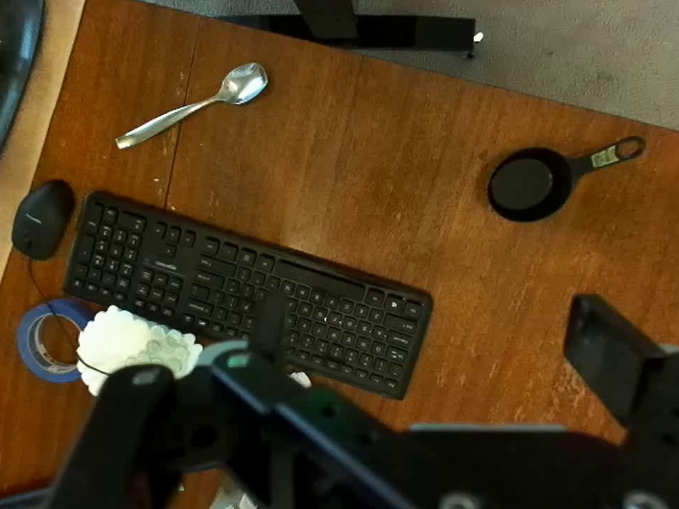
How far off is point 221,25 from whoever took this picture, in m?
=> Roughly 0.606 m.
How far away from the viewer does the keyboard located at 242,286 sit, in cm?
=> The depth is 64.0 cm.
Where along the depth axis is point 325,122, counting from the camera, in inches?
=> The depth is 24.3 in.
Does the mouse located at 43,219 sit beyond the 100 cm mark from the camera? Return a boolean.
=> false
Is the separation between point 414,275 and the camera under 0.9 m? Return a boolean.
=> true
